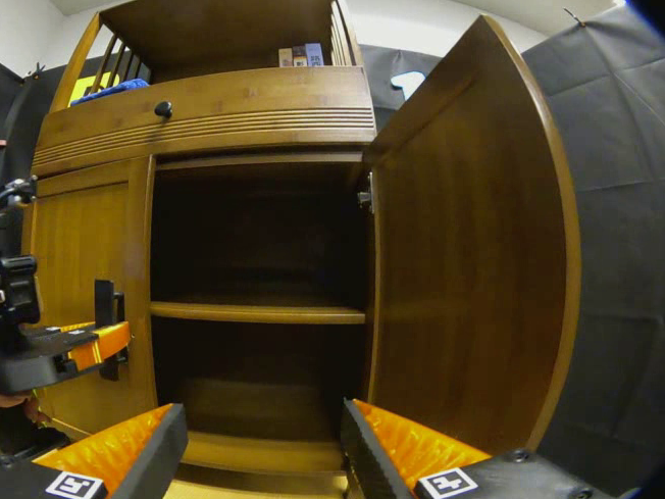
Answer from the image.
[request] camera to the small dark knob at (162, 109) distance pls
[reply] 37.3cm
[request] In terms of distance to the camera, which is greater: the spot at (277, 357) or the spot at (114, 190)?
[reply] the spot at (277, 357)
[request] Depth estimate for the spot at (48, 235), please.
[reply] 36.0cm
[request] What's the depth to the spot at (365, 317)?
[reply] 39.3cm
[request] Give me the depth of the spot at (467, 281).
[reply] 18.8cm
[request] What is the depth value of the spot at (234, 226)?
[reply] 74.5cm
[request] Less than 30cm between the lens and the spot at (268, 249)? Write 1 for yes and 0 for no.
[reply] 0
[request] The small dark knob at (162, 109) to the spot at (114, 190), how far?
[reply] 14.8cm
